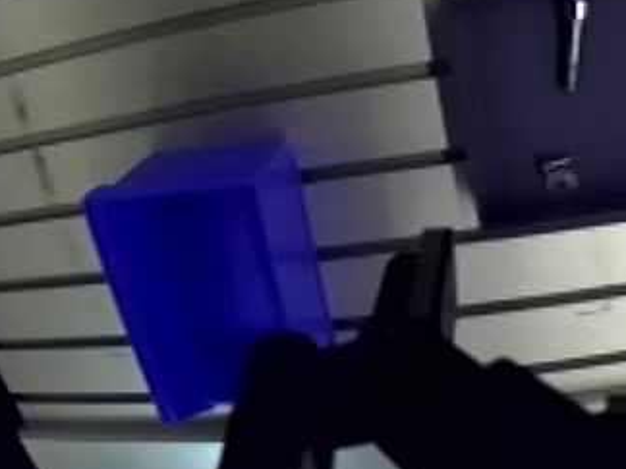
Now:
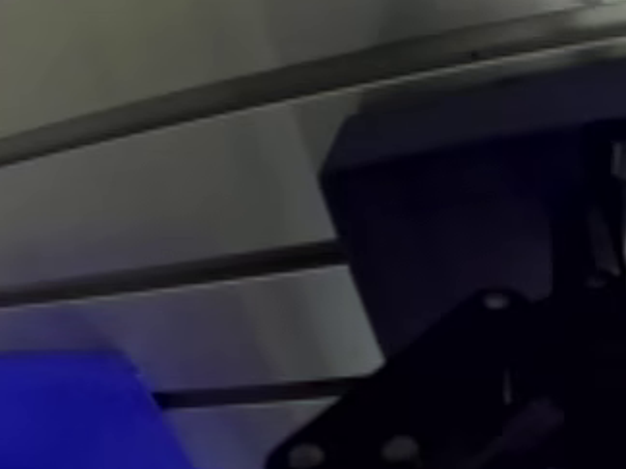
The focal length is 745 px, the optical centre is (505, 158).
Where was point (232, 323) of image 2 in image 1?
[360, 117]
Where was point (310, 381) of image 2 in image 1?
[401, 156]
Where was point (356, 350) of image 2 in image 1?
[429, 134]
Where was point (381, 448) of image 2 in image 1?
on the gripper
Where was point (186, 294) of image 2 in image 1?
[336, 98]
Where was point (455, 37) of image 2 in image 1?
out of view
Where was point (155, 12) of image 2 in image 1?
out of view
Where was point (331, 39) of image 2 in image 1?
out of view
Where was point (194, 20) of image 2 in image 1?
out of view
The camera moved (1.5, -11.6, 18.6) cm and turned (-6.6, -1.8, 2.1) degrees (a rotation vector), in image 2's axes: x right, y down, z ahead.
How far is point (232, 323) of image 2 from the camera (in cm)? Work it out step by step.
Match in image 1: (360, 117)
Lens distortion: too large to triangulate
Depth ≈ 21.0 cm
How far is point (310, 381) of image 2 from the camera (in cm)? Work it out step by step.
Match in image 1: (401, 156)
Lens distortion: too large to triangulate
Depth ≈ 22.5 cm
